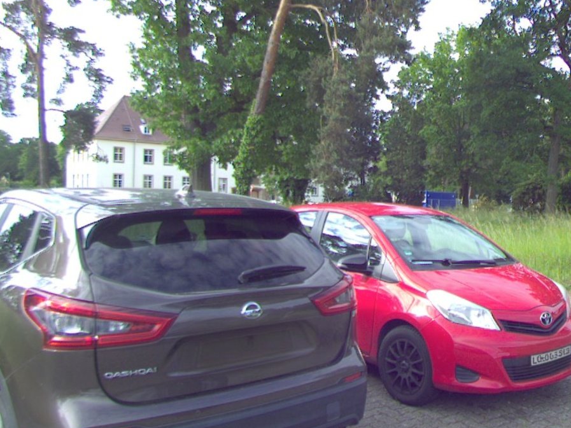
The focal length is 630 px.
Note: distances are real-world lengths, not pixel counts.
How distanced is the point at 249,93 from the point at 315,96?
5.24m

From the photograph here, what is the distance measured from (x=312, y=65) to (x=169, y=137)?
812 centimetres

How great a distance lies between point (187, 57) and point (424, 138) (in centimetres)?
3058

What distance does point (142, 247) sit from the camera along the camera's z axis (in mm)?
3406

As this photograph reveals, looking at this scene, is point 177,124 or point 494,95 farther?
point 494,95

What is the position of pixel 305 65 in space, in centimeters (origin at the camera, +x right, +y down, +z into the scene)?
(106, -710, 3155)

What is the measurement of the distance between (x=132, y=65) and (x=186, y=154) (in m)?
5.60

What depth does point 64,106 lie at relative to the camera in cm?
4507

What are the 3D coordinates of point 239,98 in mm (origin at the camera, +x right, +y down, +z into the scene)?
(-2291, -5850, 34139)

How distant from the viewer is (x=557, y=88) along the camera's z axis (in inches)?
1108

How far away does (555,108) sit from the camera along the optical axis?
3334 cm

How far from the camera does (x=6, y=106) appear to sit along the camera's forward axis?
4413 cm

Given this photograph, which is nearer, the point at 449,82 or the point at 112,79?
the point at 112,79

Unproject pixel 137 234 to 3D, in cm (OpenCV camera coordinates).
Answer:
(-72, 9, 335)

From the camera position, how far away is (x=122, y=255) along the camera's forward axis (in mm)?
3590

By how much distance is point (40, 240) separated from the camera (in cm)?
333

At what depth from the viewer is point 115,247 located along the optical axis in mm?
3442

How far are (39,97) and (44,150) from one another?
10.6 feet

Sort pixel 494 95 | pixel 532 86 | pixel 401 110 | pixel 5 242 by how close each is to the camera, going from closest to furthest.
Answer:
pixel 5 242 → pixel 532 86 → pixel 494 95 → pixel 401 110

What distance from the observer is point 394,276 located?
16.5ft

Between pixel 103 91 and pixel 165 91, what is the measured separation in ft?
50.8

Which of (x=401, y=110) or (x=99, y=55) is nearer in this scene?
(x=99, y=55)

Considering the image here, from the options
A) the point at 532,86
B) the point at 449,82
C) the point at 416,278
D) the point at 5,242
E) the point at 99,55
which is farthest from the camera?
the point at 449,82
